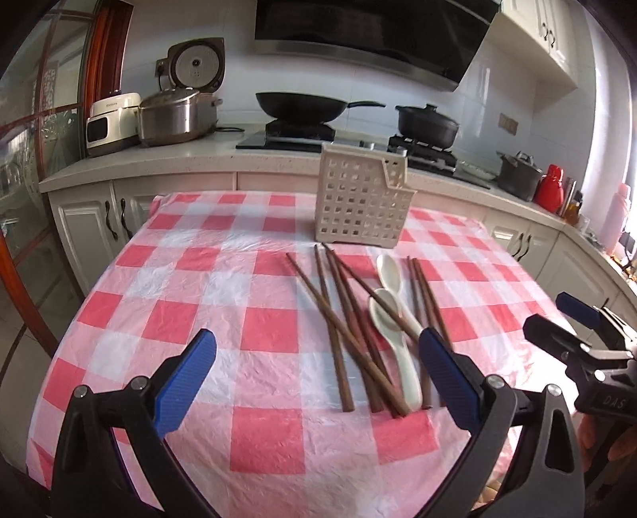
Operator: What's the depth of the point at (353,306) in this frame? (in cm)
Robot: about 28.0cm
Operator: how far away is the point at (256,61) from the camera in this shot
(in cm)
Robot: about 77.0cm
Operator: How far apart, point to point, are the point at (275,108) and the point at (356,417)? (in cm)
Robot: about 76.4cm
Operator: how far away is the point at (191,209) from the camera in this shot
(in cm)
Robot: about 44.8cm
Operator: Is the point at (299,333) out past 10cm from the camera?
Robot: yes
